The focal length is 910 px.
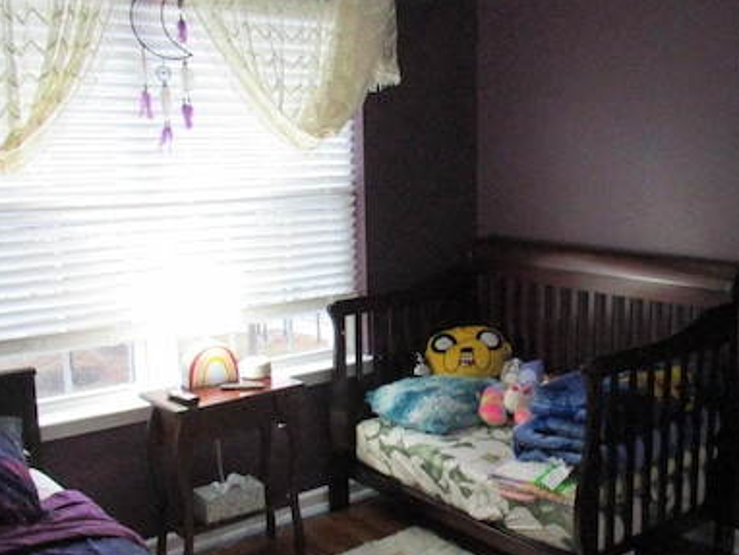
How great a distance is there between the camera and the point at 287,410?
329 cm

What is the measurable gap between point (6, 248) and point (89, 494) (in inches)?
34.5

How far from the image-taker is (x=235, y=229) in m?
3.42

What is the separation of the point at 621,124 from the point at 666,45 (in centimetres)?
34

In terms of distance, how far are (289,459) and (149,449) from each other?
51 centimetres

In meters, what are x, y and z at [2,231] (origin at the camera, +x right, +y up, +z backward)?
(-1.12, 0.14, -2.93)

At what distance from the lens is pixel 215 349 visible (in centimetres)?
325

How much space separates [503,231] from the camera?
13.1 feet

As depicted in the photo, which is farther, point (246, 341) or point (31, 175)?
point (246, 341)

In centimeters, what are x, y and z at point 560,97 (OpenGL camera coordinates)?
(77, 73, -365)

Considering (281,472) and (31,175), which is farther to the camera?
(281,472)

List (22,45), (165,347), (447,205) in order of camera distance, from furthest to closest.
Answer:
(447,205)
(165,347)
(22,45)

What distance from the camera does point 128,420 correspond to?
3220 millimetres

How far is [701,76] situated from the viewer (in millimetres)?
3129

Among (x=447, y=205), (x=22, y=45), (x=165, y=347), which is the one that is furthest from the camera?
(x=447, y=205)

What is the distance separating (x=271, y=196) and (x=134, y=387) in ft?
2.83

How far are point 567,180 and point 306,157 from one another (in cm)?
105

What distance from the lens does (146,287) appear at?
3.23 metres

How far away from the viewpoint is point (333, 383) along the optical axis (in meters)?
3.58

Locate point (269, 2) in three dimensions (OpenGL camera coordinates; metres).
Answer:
(-0.35, 0.98, -3.33)

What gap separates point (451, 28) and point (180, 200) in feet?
4.71

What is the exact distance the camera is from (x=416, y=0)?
378 cm
